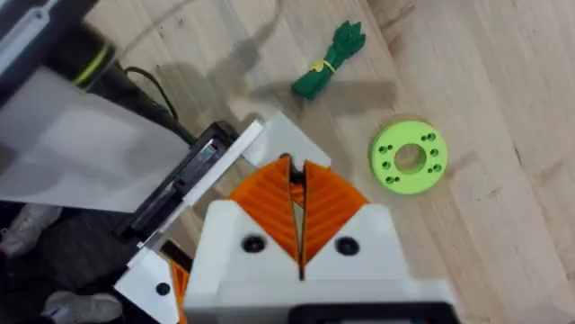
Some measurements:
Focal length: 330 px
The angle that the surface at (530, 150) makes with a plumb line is 90°.
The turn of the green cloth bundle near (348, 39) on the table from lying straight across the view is 48°.
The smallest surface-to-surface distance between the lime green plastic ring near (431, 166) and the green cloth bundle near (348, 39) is 84 millimeters.
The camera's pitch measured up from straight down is 13°.
